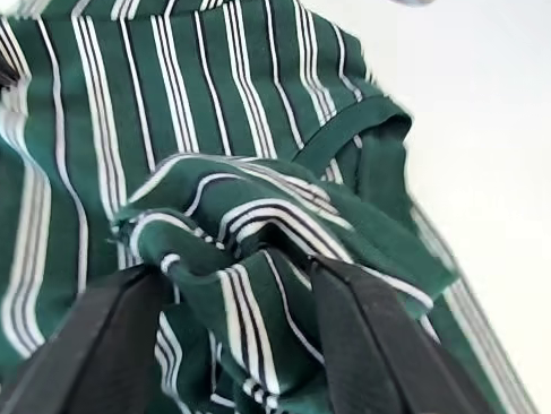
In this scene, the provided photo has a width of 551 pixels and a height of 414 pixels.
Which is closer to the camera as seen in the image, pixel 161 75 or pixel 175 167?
pixel 175 167

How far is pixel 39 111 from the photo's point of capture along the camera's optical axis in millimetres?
150

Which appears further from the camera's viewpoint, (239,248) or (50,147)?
(50,147)

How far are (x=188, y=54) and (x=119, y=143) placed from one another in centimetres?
6.4

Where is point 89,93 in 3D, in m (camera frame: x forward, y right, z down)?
(0.161, -0.089, -0.054)

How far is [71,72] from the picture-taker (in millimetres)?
164

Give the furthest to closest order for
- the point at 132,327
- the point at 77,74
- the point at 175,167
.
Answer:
the point at 77,74
the point at 175,167
the point at 132,327

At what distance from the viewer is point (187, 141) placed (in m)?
0.162

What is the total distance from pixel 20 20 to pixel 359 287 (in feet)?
0.682

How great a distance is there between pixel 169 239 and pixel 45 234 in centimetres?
7.0

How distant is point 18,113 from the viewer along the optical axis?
14.7cm

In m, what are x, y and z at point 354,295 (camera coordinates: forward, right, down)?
(0.073, 0.017, 0.019)

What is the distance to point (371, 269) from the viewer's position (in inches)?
4.53

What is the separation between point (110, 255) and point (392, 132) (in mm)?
149

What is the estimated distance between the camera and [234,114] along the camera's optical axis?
0.175m

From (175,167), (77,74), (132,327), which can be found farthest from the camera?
(77,74)

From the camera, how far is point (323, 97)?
0.191 metres

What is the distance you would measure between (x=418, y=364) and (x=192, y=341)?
0.078 metres

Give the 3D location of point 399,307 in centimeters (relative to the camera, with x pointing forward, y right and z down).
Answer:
(7.1, 2.5, 2.1)

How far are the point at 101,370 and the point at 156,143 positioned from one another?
119 millimetres

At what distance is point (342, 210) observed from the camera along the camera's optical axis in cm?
12.4

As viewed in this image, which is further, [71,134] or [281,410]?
[71,134]

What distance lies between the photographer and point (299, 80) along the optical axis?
0.636 feet
